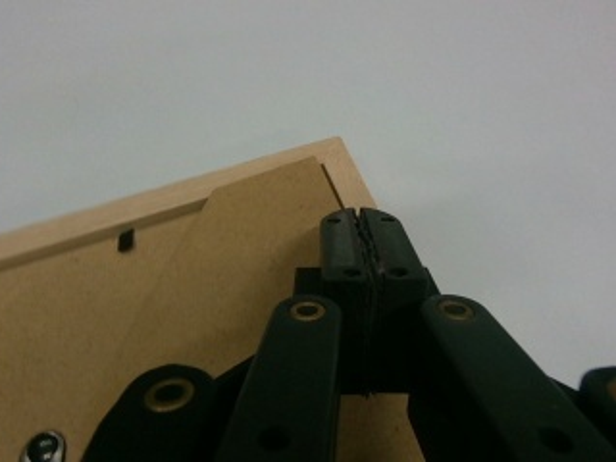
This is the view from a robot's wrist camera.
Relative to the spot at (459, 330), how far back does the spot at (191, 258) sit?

5.6cm

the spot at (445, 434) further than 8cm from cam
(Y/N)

N

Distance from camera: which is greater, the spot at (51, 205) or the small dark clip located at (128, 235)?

the spot at (51, 205)

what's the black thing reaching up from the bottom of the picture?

a robot gripper

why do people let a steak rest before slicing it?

resting helps the meat hold on to its juices when it's cut.

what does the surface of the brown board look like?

plain brown with fine speckles

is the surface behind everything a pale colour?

yes, it's a pale greyish white.

